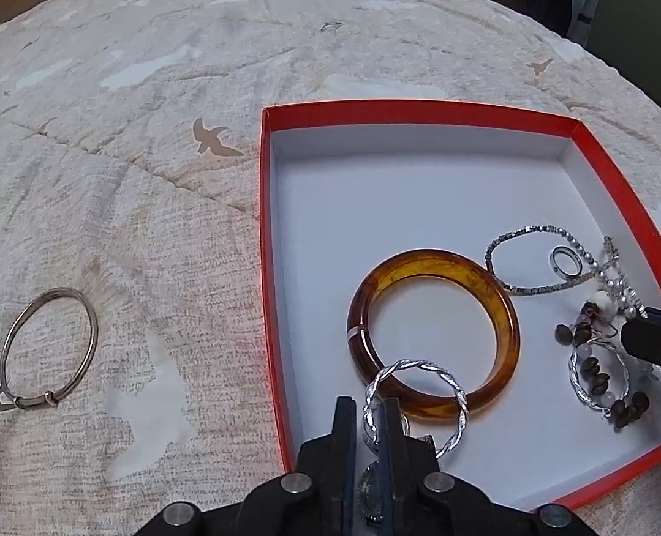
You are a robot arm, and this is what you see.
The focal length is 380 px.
1. Give the 3D distance separating the spot at pixel x=226, y=181 and the spot at pixel x=190, y=33. In centimeters, please.
35.4 cm
2. What's the straight distance from the spot at pixel x=263, y=205 over to the spot at pixel x=421, y=199 (centimeters)?
9.2 cm
3. From where this photo was taken, how far away is the spot at pixel x=373, y=51 (centimeters)?
33.5 cm
4. How far is the spot at pixel x=226, y=181 from where the picture was taken (centimeters)?
20.6 cm
5. Is the spot at pixel x=190, y=33 located more distant from the camera compared to the spot at pixel x=421, y=199? Answer yes or no.
yes
6. How far from the camera would you say the spot at pixel x=234, y=248 is (centimeters)?
17.7 cm
7. What's the distance from my viewpoint to the spot at pixel x=263, y=205 (centimeters)?
15.0 cm
8. In this picture, how far from the camera is the spot at pixel x=608, y=353 (centimeters)?
14.9 cm
